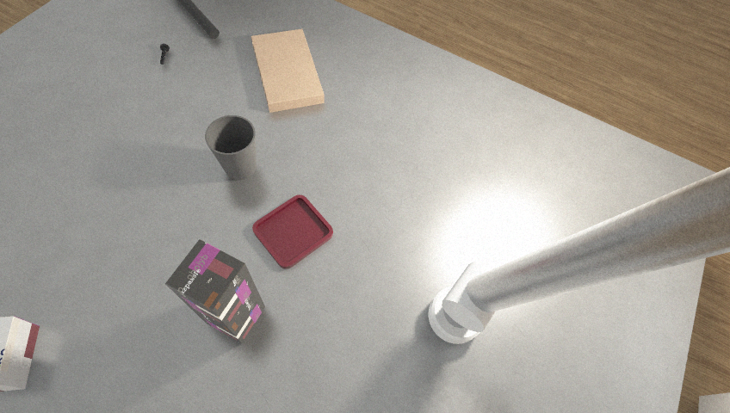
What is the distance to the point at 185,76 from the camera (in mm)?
948

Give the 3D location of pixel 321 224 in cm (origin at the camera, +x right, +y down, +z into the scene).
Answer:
(-8.0, 3.4, 80.3)

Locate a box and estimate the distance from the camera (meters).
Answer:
[218,290], 0.528 meters

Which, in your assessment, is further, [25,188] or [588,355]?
[25,188]

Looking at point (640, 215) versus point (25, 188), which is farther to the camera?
point (25, 188)

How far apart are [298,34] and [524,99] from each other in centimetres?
53.4

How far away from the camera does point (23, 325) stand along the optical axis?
64.9 centimetres

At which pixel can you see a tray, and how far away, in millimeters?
[293,231], 793 millimeters

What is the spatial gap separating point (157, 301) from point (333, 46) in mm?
667

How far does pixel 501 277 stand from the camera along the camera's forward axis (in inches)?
20.56

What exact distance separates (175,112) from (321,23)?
40.9cm

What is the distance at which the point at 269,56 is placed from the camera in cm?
95.7

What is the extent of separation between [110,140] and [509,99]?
0.84 metres

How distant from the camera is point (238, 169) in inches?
31.38

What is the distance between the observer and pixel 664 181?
912mm

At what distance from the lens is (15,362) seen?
626 mm

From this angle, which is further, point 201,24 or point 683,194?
point 201,24

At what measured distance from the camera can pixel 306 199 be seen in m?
0.82

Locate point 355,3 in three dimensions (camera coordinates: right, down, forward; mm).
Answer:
(-44, -990, 2129)

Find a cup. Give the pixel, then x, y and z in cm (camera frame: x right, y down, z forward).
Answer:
[231,141], at (-25.2, -12.3, 82.6)
